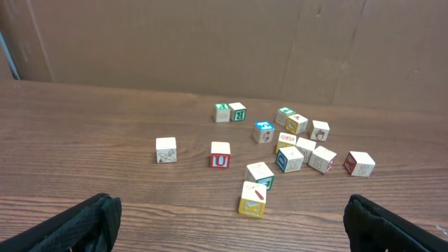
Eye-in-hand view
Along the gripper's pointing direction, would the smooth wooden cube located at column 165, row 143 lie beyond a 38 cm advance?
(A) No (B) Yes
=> (A)
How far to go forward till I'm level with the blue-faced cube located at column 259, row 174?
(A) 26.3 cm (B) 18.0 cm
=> (B)
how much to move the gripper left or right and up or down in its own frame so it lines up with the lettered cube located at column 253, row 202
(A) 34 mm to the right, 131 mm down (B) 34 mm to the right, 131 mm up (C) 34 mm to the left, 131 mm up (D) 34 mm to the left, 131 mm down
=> (A)
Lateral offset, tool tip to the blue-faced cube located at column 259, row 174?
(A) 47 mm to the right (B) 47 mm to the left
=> (A)
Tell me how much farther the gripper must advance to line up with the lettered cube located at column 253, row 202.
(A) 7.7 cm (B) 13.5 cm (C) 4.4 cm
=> (B)
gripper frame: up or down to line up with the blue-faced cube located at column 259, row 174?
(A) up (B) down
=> (B)
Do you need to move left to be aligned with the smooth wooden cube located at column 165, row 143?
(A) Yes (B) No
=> (A)
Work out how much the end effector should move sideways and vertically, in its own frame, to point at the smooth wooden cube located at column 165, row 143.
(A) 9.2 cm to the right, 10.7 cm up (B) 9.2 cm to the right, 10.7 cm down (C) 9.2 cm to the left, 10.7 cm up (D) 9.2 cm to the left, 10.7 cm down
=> (D)
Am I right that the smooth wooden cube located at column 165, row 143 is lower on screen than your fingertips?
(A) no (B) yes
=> (A)
